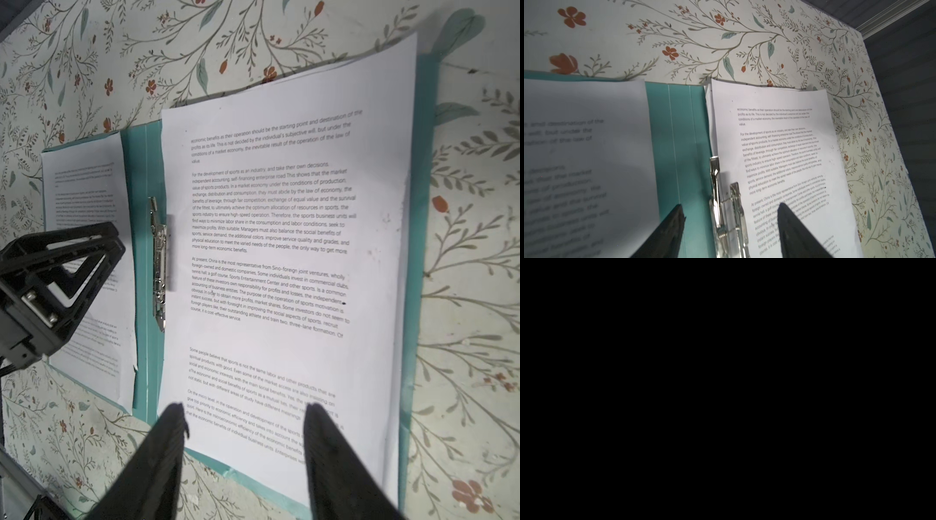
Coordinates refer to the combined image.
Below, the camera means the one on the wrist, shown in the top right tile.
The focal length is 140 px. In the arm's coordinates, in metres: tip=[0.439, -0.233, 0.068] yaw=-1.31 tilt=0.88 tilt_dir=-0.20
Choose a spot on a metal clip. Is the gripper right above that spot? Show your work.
Metal clip: pixel (717, 201)
Where the gripper would land: (704, 202)
Gap right in the picture: about 0.011 m
Gap up in the picture: about 0.001 m
Picture right, in the arm's axes = (cos(yaw), sin(yaw)) = (cos(-1.31), sin(-1.31)) = (0.258, -0.966)
Picture up, in the arm's axes = (-sin(yaw), cos(yaw)) = (0.966, 0.258)
Move = gap right * picture right + gap up * picture up = 0.011 * (0.258, -0.966) + 0.001 * (0.966, 0.258) = (0.004, -0.010) m
Target = tip + move = (0.439, -0.233) + (0.004, -0.010) = (0.443, -0.243) m
Distance to move = sqrt(0.004^2 + (-0.010)^2) = 0.011 m
Lined up (within 0.02 m)? 0.011 < 0.02, so yes
